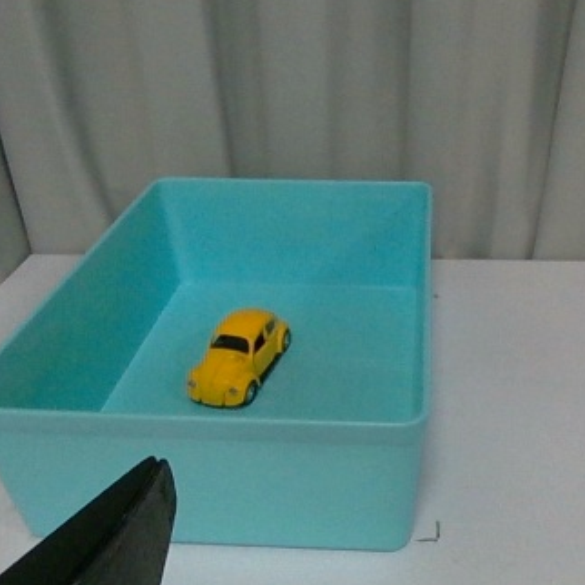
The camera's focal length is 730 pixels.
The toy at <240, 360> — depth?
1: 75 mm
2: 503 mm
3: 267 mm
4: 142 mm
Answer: 2
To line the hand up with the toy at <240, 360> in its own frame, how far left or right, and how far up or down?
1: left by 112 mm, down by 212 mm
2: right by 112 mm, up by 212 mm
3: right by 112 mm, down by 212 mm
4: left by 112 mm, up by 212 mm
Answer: 1
